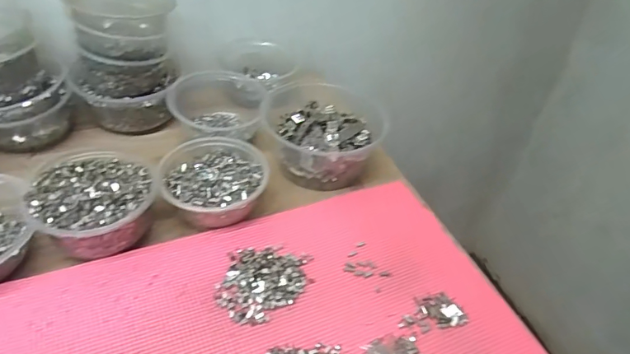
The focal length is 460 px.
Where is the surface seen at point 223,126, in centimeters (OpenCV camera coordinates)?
(-11.1, -6.2, 56.5)

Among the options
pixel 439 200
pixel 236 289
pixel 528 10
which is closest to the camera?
pixel 236 289

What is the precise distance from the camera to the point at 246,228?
461 mm

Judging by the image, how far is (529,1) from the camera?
90.7 centimetres

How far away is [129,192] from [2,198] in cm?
14.4

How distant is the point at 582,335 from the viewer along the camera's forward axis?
1.040 m

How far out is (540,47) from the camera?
0.941 m

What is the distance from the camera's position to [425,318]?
1.284 feet

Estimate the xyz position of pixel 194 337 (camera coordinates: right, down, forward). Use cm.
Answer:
(-9.5, 12.7, 36.5)

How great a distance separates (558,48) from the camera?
0.925 metres

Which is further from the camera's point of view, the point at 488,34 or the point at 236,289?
the point at 488,34

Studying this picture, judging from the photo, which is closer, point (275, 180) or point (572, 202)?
point (275, 180)

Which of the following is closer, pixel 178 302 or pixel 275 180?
pixel 178 302

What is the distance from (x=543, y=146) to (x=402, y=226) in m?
0.706

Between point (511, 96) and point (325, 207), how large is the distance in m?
0.708

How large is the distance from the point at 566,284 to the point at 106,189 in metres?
1.011

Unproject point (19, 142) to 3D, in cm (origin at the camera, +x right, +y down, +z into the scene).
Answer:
(-32.5, -3.8, 51.0)

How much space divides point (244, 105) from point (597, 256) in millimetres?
815

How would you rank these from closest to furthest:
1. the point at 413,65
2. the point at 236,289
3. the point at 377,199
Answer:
1. the point at 236,289
2. the point at 377,199
3. the point at 413,65

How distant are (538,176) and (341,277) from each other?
31.88 inches

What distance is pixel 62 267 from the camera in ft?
1.363

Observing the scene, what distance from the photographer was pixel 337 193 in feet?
1.663

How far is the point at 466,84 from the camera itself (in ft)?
3.433
